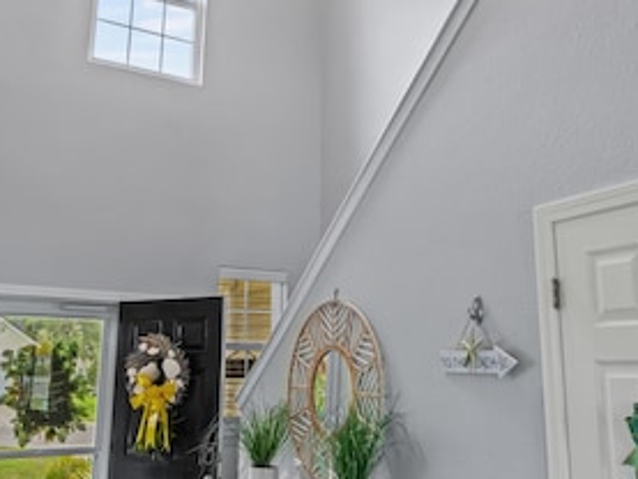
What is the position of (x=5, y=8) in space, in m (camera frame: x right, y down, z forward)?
(-2.33, -1.73, 5.07)

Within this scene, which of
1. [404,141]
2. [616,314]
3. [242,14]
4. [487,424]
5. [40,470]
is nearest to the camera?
[616,314]

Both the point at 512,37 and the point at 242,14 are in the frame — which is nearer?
the point at 512,37

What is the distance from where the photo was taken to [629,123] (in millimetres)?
1975

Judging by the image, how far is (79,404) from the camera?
5.05 m

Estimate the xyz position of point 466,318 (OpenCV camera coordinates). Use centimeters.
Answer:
(52, 28, 243)

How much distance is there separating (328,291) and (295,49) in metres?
3.80

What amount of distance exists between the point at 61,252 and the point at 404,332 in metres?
3.16

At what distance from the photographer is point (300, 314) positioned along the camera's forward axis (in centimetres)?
336

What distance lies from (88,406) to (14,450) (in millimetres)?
553

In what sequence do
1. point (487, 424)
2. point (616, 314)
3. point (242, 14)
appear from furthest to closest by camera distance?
point (242, 14) → point (487, 424) → point (616, 314)

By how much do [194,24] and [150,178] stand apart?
1557 millimetres

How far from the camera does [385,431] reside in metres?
2.72

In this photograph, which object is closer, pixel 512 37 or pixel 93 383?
pixel 512 37

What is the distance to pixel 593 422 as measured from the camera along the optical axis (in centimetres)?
198

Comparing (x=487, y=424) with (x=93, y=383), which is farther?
(x=93, y=383)

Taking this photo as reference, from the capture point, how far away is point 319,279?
325 centimetres

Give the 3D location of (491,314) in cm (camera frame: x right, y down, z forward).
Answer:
(58, 25, 234)

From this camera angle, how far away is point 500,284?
233cm

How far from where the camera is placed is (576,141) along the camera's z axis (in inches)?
83.3

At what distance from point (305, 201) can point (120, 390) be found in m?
2.22

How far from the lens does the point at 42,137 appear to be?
199 inches

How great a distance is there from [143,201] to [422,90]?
3199mm
